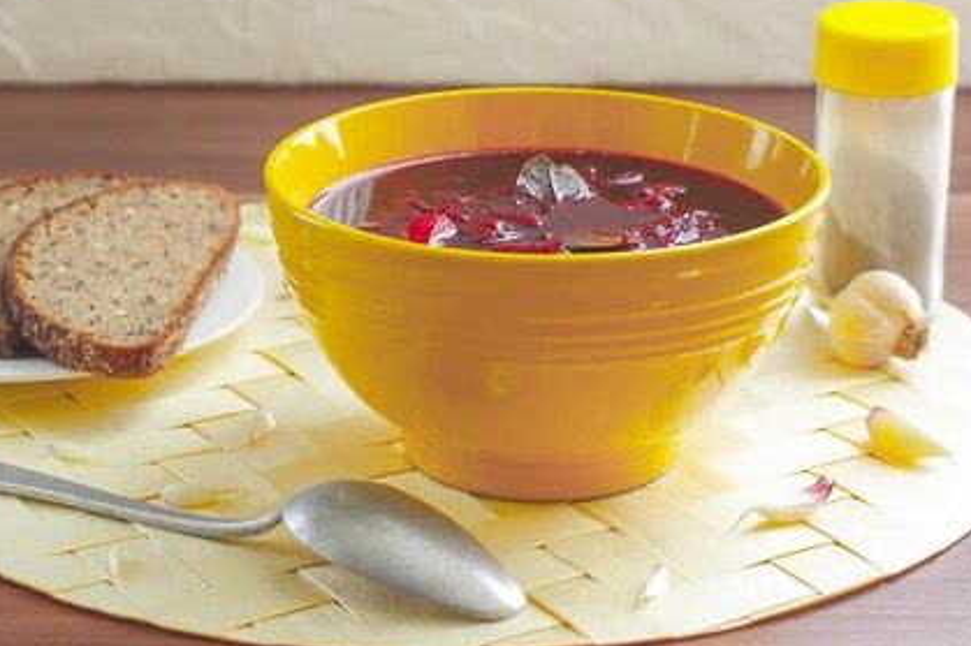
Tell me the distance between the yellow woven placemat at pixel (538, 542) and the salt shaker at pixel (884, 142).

Approx. 22.1 cm

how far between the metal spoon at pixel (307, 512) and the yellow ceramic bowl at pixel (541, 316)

Approx. 9.1 cm

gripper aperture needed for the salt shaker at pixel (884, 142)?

Approx. 4.5 cm

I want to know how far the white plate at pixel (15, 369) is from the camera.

Approx. 96.1 cm

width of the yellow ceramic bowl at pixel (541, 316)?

Approx. 14.5 cm

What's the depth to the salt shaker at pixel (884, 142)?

Approx. 100.9 cm

